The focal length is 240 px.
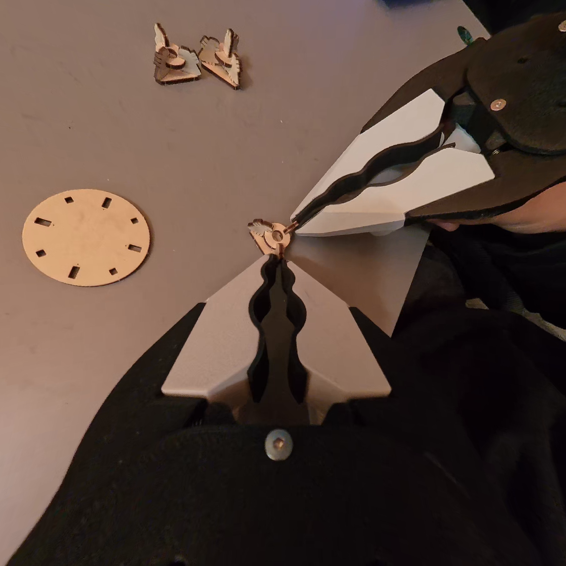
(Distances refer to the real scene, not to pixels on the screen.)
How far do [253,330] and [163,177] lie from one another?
0.121m

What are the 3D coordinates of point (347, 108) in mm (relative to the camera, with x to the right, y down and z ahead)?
(60, -163, 221)

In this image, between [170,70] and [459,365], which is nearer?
[170,70]

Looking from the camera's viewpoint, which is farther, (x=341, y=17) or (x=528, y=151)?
(x=341, y=17)

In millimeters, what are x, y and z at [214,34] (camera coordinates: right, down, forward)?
(-53, -191, 182)

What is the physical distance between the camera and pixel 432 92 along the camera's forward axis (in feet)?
0.420

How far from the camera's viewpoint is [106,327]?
120mm

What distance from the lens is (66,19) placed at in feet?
0.472

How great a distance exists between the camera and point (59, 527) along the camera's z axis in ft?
0.139

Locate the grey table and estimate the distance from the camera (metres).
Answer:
[183, 159], 0.153 metres

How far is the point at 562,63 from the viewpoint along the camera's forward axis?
0.106 meters

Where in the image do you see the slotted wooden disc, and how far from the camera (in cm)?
(85, 237), 12.3 cm

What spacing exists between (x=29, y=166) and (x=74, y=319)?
83mm

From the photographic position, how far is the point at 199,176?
155 mm

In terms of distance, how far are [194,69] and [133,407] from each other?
205 mm

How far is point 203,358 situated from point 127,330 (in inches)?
2.96

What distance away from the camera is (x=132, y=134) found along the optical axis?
0.475 ft

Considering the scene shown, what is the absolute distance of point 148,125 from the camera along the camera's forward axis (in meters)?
0.149

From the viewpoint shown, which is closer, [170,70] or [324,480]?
[324,480]
